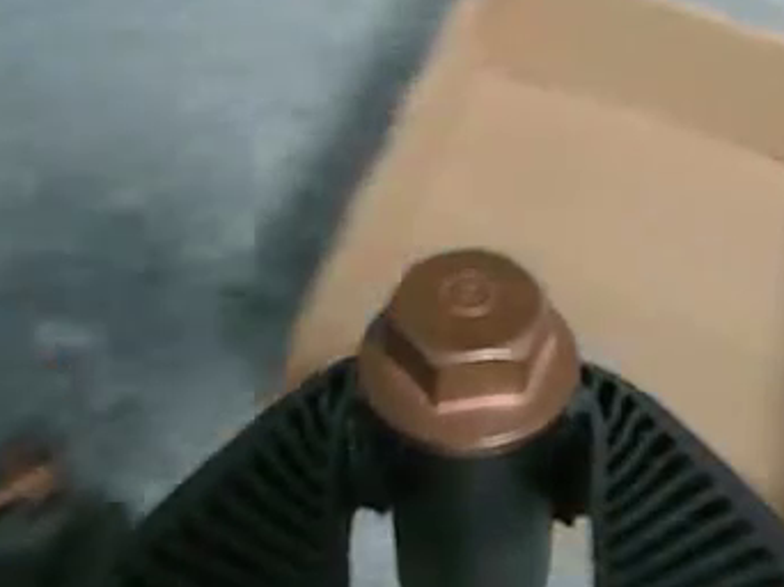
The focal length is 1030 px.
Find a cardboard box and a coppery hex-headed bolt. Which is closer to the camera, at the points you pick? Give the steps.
Cardboard box: at (732, 200), depth ~ 33.1 cm
Coppery hex-headed bolt: at (468, 356), depth ~ 10.1 cm
Depths: 10.1 < 33.1
Answer: coppery hex-headed bolt
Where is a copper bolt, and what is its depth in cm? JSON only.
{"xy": [30, 480], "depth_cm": 24.9}
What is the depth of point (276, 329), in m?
0.283
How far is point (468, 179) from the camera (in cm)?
31.8
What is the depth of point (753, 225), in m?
0.327
